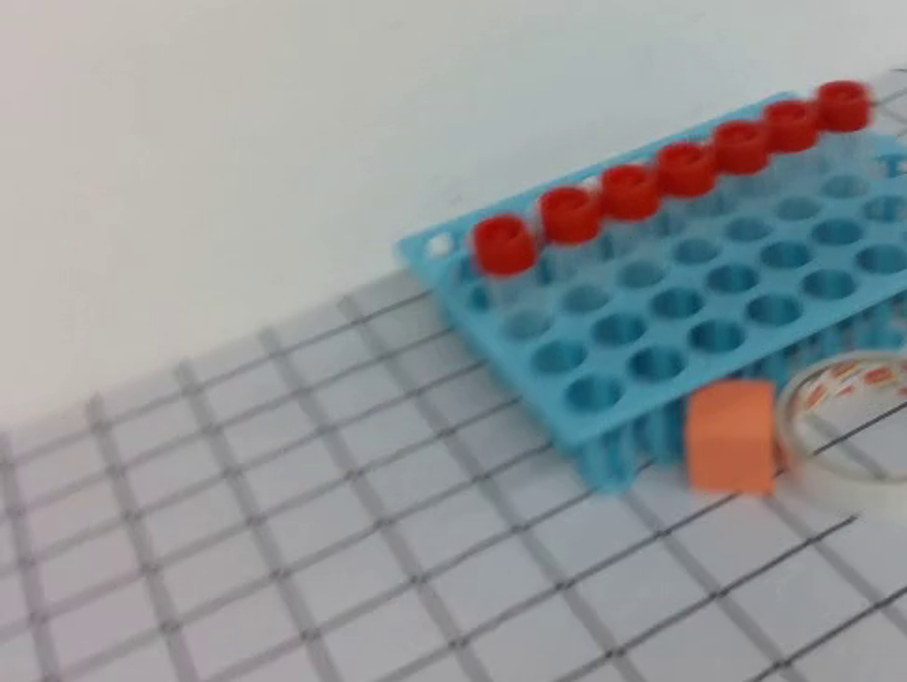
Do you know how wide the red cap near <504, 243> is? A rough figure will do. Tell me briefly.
Close to 26 mm.
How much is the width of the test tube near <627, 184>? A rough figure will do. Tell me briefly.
Roughly 25 mm.
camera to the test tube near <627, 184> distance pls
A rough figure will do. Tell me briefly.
Maybe 520 mm.
